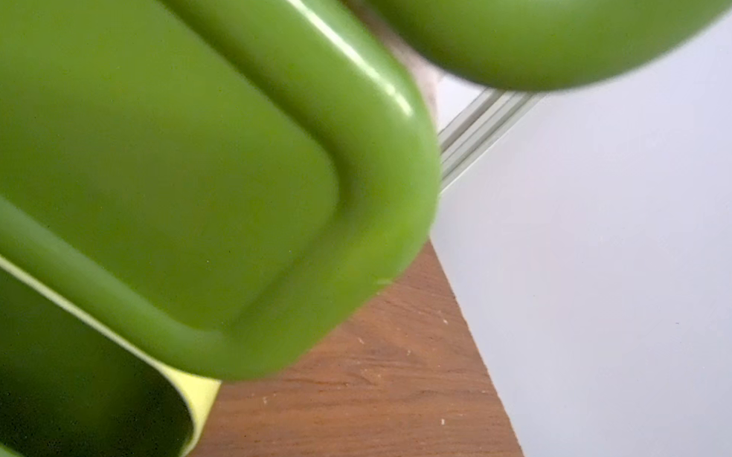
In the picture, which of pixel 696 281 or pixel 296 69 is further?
pixel 696 281

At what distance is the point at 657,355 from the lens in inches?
15.57

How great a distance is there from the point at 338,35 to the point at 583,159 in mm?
459

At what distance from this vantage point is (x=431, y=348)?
423 millimetres

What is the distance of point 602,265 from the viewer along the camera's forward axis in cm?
44.3

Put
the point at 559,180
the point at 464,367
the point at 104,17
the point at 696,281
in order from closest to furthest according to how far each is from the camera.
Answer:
the point at 104,17, the point at 696,281, the point at 464,367, the point at 559,180

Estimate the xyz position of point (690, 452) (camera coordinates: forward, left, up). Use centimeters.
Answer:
(36.1, -21.2, -14.2)

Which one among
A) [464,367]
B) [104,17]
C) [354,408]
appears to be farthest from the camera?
[464,367]

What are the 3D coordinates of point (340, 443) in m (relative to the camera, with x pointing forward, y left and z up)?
(0.265, 0.014, -0.110)

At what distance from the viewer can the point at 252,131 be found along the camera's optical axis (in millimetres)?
72

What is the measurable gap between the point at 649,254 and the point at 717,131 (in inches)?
3.62

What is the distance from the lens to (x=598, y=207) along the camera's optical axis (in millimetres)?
463

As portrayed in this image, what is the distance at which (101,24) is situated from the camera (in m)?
0.064

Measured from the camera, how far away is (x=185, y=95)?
0.226 ft

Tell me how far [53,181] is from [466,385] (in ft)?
1.327

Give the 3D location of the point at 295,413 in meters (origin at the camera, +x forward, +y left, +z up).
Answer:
(0.252, 0.037, -0.091)

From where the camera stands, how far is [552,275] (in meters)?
0.467

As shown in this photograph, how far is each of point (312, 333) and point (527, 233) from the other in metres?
0.435

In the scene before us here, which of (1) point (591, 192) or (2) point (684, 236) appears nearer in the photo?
(2) point (684, 236)

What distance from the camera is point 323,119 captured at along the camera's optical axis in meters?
0.072

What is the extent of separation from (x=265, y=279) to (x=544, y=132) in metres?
0.478
